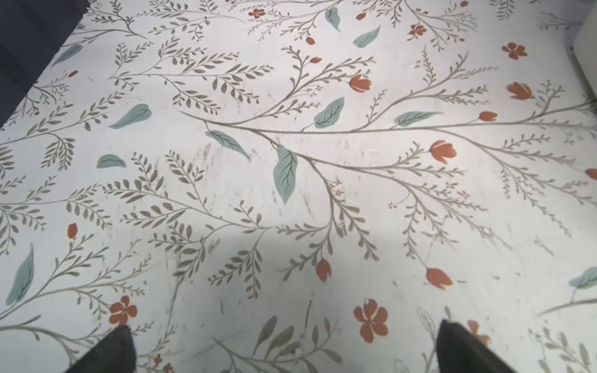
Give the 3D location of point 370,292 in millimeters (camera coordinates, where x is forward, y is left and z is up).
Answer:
(160, -36, -49)

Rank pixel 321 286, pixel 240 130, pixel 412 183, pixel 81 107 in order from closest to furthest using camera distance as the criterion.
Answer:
pixel 321 286 < pixel 412 183 < pixel 240 130 < pixel 81 107

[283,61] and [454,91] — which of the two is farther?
[283,61]

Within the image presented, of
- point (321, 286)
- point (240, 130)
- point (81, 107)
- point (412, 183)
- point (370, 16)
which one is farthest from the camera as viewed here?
point (370, 16)

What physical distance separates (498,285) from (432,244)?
0.033m

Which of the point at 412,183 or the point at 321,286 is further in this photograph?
the point at 412,183

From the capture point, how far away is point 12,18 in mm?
290

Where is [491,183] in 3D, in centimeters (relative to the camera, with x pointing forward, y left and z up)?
(18.3, -11.0, 0.2)

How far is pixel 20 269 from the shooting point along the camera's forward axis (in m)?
0.179

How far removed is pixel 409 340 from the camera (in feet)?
0.491

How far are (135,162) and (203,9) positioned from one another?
6.65 inches

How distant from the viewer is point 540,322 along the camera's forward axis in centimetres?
15.0

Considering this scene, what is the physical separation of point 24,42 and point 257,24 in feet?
0.819

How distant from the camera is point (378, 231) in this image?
17.5cm

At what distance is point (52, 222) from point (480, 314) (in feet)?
0.810

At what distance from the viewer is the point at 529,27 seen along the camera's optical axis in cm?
24.1

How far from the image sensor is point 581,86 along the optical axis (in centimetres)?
21.0

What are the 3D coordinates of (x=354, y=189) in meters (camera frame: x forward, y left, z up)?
(0.188, -0.033, -0.001)

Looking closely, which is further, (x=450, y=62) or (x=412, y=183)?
(x=450, y=62)

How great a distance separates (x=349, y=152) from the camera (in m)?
0.200

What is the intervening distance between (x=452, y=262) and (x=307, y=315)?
7.8cm

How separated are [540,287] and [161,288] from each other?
0.624 ft

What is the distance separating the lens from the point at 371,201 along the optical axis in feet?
0.601
